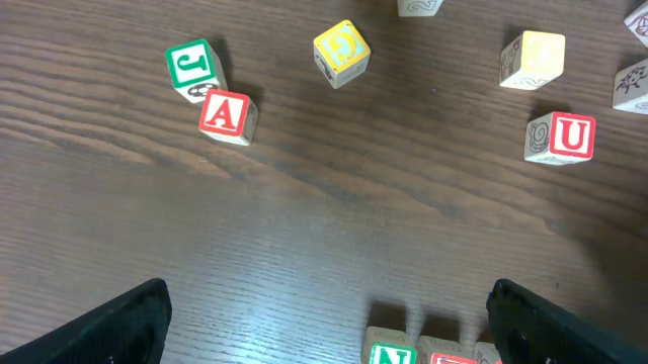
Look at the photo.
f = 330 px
(1) Distance from the jaw tips to the yellow cube located at (341, 53) along the approach axis? Report lengths in centimetres. Round it. Reply in plain English.
Solution: To be level with the yellow cube located at (341, 53), the gripper must still advance 17 centimetres.
